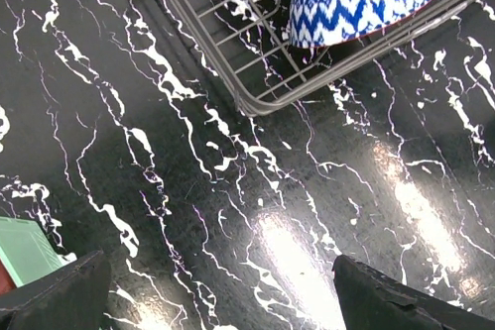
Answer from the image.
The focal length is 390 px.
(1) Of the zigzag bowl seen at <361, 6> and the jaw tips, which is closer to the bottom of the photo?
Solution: the jaw tips
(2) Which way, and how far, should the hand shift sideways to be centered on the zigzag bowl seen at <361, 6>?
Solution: right 9.4 cm
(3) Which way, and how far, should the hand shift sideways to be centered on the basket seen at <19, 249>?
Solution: left 14.6 cm
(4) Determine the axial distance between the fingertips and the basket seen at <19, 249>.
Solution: approx. 7.2 cm
